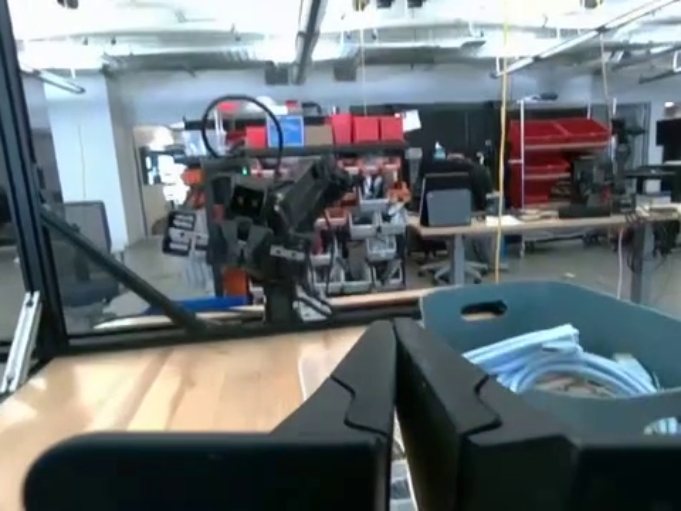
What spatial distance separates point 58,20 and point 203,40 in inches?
48.41

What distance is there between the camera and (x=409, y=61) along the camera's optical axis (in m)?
4.705

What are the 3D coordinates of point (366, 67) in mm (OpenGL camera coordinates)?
(271, 1930, -4696)

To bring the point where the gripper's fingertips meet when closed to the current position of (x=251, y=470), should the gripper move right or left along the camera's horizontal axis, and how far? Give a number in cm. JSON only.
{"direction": "left", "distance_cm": 1.9}

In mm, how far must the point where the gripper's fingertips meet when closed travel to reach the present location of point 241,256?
473

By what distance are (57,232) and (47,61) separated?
15.590ft

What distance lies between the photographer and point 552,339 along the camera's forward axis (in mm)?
396

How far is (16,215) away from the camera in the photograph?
0.664m

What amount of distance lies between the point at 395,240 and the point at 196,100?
10.978 ft

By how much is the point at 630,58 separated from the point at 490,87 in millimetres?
1464

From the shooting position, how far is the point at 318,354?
0.678 m

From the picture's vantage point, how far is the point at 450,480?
0.064 meters

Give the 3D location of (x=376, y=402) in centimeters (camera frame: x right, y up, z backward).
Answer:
(0.5, -2.1, -6.5)

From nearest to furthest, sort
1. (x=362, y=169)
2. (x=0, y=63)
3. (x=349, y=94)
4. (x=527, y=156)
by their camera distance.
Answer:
(x=0, y=63), (x=362, y=169), (x=527, y=156), (x=349, y=94)

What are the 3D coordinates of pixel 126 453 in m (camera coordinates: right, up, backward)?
(-0.016, -0.015, -0.035)

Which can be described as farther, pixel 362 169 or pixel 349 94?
pixel 349 94

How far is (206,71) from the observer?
15.547 feet

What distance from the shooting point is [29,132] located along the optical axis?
663mm

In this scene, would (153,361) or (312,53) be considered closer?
(153,361)

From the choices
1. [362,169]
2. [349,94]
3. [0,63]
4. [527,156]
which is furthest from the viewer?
[349,94]

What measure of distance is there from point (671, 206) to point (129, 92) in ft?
15.526

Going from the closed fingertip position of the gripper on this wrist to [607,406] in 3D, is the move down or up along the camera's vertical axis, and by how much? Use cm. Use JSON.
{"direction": "down", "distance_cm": 7.3}

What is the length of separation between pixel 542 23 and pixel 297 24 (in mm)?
2395

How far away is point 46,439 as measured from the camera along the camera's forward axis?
1.623 ft

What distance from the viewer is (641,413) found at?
27.6 centimetres

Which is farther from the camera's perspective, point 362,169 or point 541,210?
point 541,210

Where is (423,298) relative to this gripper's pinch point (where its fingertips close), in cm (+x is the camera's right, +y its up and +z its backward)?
(8.2, -3.0, -40.7)
